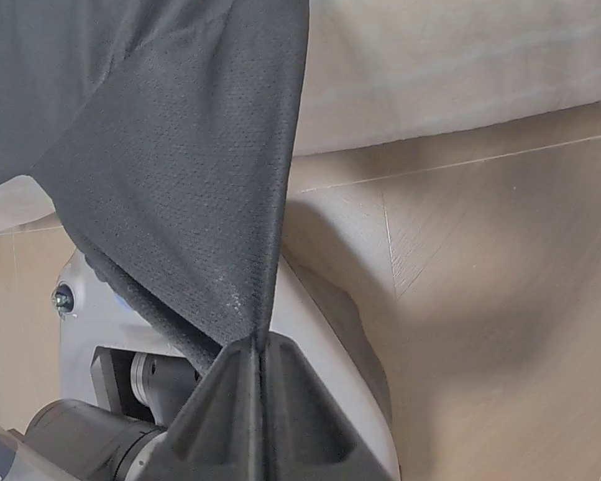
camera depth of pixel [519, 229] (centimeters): 46.6
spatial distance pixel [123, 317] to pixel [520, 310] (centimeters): 58.0
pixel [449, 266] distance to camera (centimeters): 50.4
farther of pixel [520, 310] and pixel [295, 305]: pixel [520, 310]
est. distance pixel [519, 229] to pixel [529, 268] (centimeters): 6.3
